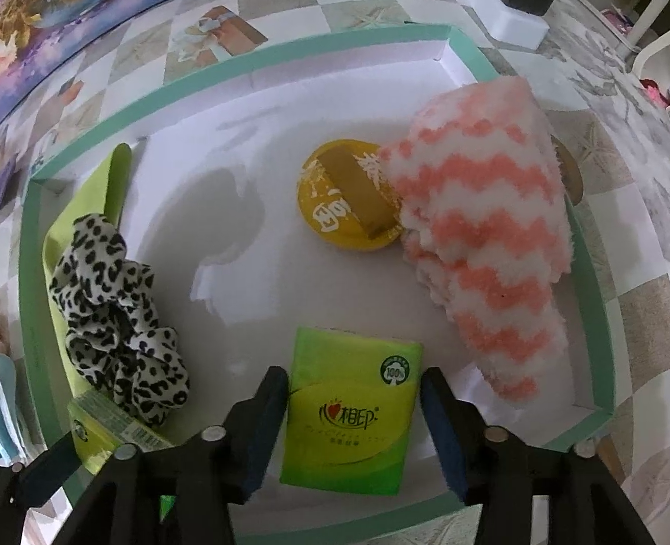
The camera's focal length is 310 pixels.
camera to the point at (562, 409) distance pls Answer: 12.0 cm
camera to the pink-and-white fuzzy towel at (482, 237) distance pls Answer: 8.3 cm
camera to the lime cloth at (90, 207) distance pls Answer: 13.8 cm
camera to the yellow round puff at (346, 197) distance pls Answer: 12.6 cm
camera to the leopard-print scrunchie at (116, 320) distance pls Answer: 11.3 cm
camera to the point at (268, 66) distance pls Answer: 14.7 cm
